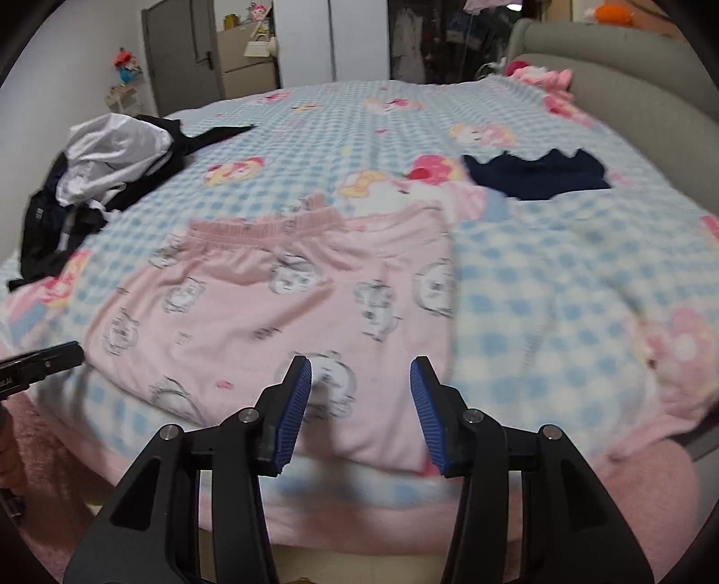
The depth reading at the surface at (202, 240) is 20.9 centimeters.
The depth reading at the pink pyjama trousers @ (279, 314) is 16.8 centimeters.
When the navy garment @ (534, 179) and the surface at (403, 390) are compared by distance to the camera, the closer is the surface at (403, 390).
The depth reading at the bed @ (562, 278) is 18.2 centimeters.
